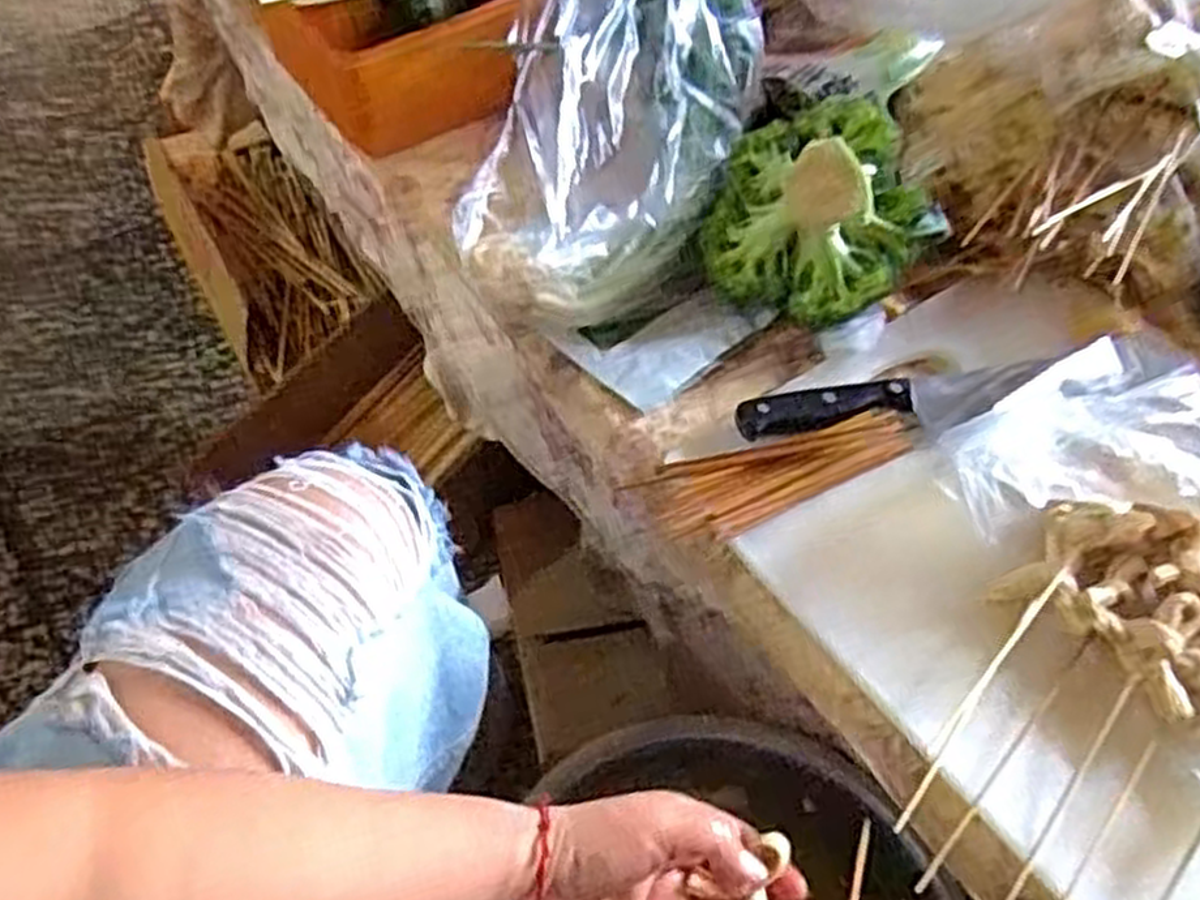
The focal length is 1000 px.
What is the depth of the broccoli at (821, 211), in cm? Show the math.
Edges: (708, 284), (916, 186)
True size ~ 13.9 cm
Apparent size = sqrt((916 - 708)**2 + (284 - 186)**2) = 230 px
Distance = focal length * true size / apparent size = 1000 * 13.9 / 230 = 60.4 cm
